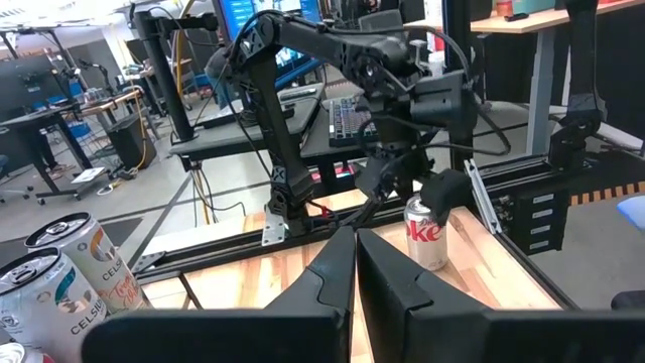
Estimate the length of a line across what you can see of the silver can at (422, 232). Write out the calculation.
Real size ≈ 6.0 cm
Edge pixels: (406, 235), (444, 229)
Size in pixels = √((444 − 406)² + (235 − 229)²) = 38 px
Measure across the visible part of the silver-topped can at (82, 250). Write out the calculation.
Real size ≈ 11.7 cm
Edge pixels: (49, 224), (143, 298)
Size in pixels = √((143 − 49)² + (298 − 224)²) = 120 px
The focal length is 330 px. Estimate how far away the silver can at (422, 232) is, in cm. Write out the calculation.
Distance = focal length × real size ÷ size in pixels = 330 × 6.0 ÷ 38 = 52.1 cm
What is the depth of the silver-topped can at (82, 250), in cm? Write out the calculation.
Distance = focal length × real size ÷ size in pixels = 330 × 11.7 ÷ 120 = 32.2 cm
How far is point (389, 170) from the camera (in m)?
0.45
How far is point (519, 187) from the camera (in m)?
0.70
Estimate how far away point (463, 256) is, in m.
0.57
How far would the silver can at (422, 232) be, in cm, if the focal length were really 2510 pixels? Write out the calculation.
Distance = focal length × real size ÷ size in pixels = 2510 × 6.0 ÷ 38 = 396.3 cm
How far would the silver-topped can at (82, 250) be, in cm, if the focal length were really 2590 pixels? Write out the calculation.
Distance = focal length × real size ÷ size in pixels = 2590 × 11.7 ÷ 120 = 252.5 cm
